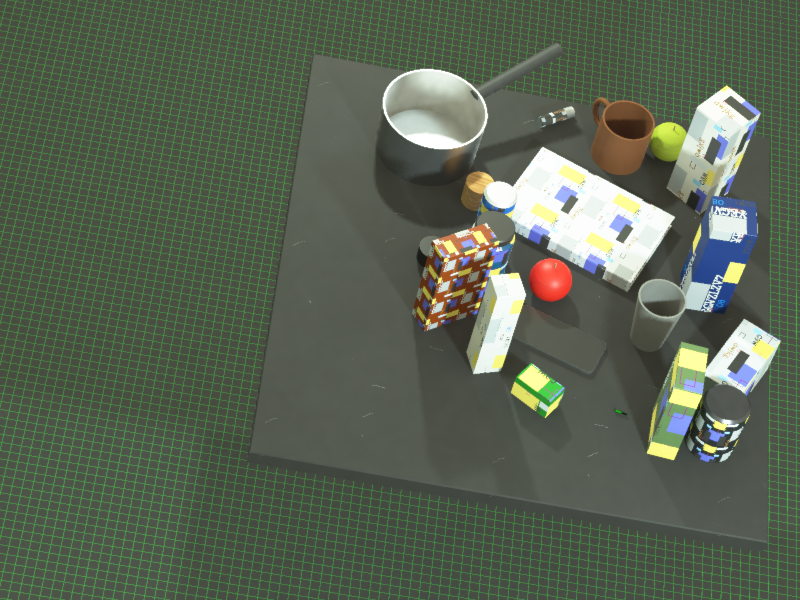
(1) depth from camera for the box @ (538, 390)
Round it.
Solution: Depth: 3.9 metres.
(2) How far back from the lens is the cup @ (656, 313)? Round it.
Solution: It's about 4.1 metres away.
(3) What depth does the camera see the can @ (718, 423) at? Round it.
Solution: The can @ (718, 423) sits about 3.9 metres away.
(4) How distant is the box @ (538, 390) from the cup @ (656, 313)? Round it.
Solution: It comes to 0.3 metres.
(5) At what distance from the camera does pixel (718, 383) appear? Round it.
Solution: Around 4.0 metres.
(6) How far from the camera would you say pixel (532, 233) is? Round it.
Solution: Close to 4.2 metres.
